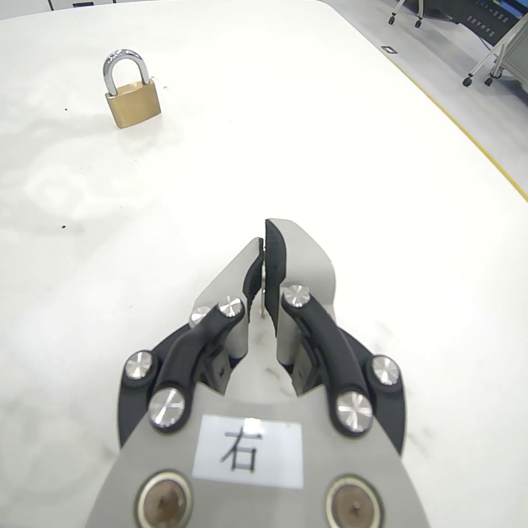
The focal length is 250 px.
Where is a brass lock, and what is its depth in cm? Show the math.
Location: (133, 104)
Edge pixels: (105, 95), (149, 78)
Size in pixels = √((149 - 105)² + (95 - 78)²) = 47 px
True size ≈ 4.4 cm
Distance = focal length · true size / size in pixels = 250 · 4.4 / 47 = 23.4 cm
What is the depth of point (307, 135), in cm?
26.3
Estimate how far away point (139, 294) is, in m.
0.169
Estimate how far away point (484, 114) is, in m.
1.700
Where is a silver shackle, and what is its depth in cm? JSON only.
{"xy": [123, 55], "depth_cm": 21.7}
